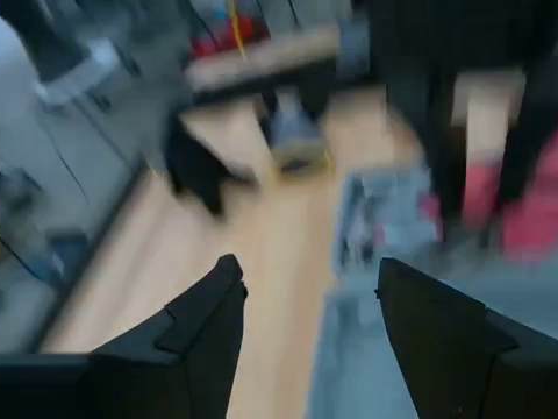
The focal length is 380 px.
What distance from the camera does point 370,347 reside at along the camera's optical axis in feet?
0.881

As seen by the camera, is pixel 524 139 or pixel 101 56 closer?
pixel 524 139

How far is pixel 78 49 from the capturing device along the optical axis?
1724mm

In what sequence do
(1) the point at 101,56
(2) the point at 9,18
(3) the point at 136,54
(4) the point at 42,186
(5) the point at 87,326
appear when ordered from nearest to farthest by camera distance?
(5) the point at 87,326 → (2) the point at 9,18 → (1) the point at 101,56 → (4) the point at 42,186 → (3) the point at 136,54

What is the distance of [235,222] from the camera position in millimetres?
426

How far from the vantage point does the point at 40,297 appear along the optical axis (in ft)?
6.325

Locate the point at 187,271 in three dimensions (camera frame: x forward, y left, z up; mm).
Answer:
(401, 97, -66)

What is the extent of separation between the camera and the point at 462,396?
67 millimetres

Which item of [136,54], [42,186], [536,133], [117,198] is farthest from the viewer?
[136,54]

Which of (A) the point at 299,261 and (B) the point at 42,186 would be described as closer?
(A) the point at 299,261

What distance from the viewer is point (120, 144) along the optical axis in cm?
280.2

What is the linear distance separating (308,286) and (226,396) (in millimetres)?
254

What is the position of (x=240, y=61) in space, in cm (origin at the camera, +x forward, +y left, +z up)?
(74.9, 7.7, 29.4)

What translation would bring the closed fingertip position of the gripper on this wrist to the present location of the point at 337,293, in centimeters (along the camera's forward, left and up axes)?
(18.5, -3.5, -4.6)

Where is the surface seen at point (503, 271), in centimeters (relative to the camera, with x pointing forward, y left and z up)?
(26.6, -16.1, -4.5)

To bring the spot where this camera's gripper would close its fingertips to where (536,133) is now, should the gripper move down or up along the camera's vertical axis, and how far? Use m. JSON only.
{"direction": "up", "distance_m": 0.054}

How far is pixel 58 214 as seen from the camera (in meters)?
2.439

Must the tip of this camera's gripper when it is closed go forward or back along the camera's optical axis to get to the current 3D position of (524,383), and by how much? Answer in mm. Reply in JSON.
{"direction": "back", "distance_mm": 57}

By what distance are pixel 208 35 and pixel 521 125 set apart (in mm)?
2651

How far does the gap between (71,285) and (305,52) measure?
0.511 m

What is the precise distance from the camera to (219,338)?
2.95 inches

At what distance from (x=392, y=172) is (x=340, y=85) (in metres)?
0.216

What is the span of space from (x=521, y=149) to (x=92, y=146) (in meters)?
3.250

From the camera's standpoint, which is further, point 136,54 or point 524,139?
point 136,54

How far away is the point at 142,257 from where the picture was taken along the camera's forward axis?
17.51 inches

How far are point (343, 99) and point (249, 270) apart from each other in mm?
280

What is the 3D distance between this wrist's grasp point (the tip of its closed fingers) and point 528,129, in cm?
12.7
